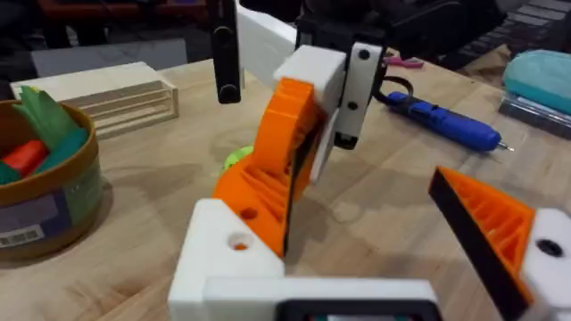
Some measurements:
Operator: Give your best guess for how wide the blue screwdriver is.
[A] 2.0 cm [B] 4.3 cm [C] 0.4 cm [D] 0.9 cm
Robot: B
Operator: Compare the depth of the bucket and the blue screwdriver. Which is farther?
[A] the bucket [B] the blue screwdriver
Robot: B
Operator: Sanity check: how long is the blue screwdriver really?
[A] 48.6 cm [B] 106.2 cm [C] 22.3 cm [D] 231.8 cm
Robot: C
